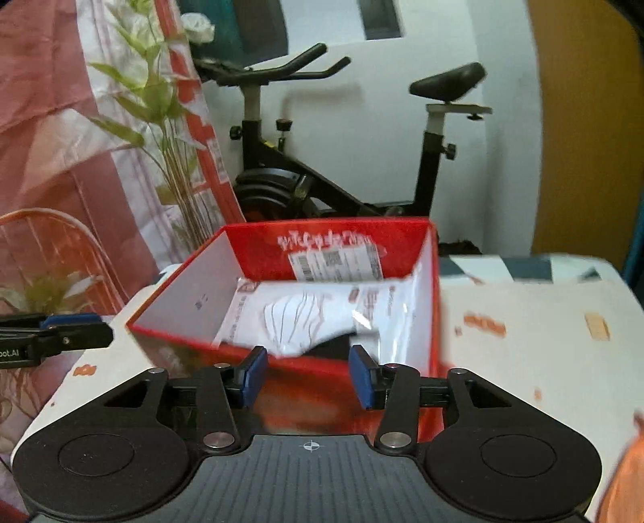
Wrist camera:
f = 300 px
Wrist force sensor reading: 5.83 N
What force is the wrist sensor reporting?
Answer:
The wrist sensor is reporting a force of 5.83 N.
Given the white mask packet at <314, 318> and the exercise bike at <323, 186>, return the one farther from the camera.
Answer:
exercise bike
Next: pixel <279, 236> or pixel <348, 402>, which is closer to the camera?
Answer:
pixel <348, 402>
What's nearer the camera in this picture, the spot at <161, 121> or the spot at <336, 346>?
Answer:
spot at <336, 346>
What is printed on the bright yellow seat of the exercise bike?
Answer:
The exercise bike's seat is black, not bright yellow.
distance from camera to pixel <267, 462> in millimetres? Roughly is fine. Digits only.
Answer:
51
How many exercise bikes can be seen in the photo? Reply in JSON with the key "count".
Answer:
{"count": 1}
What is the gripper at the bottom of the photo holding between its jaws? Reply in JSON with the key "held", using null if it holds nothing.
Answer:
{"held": null}
